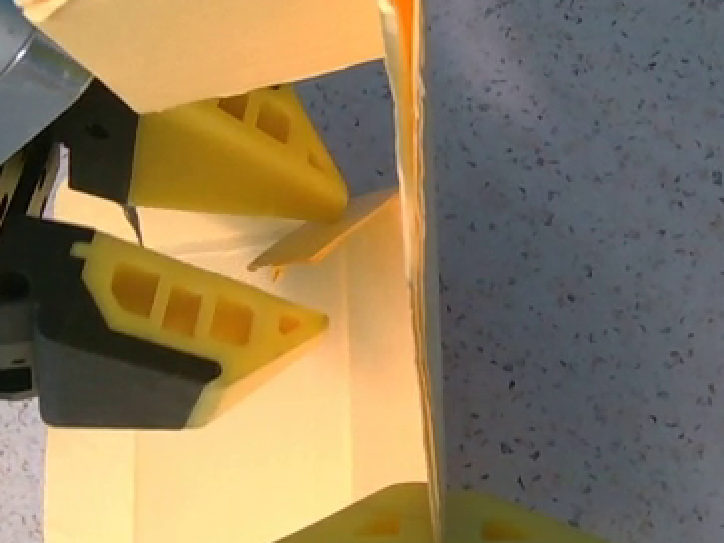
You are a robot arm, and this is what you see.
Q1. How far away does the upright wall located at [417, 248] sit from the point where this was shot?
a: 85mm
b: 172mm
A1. a: 85mm

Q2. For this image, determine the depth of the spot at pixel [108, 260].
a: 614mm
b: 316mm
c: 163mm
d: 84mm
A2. c: 163mm

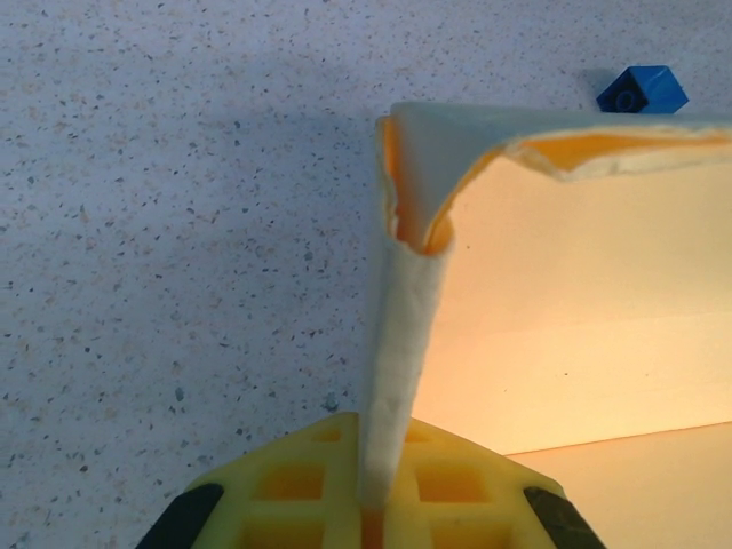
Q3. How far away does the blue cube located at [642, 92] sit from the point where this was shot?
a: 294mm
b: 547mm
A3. a: 294mm

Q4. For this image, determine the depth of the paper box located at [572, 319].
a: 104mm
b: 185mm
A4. a: 104mm

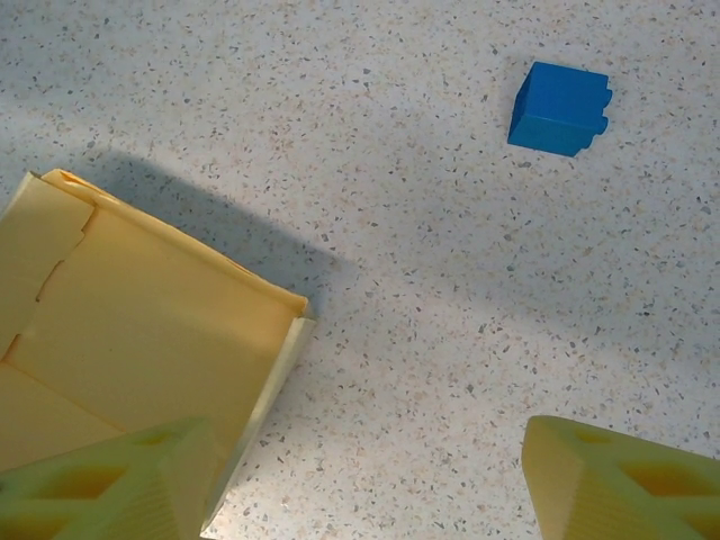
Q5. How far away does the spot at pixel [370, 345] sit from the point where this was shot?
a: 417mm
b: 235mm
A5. b: 235mm

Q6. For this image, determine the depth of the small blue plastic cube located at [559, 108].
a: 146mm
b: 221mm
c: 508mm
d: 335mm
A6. b: 221mm

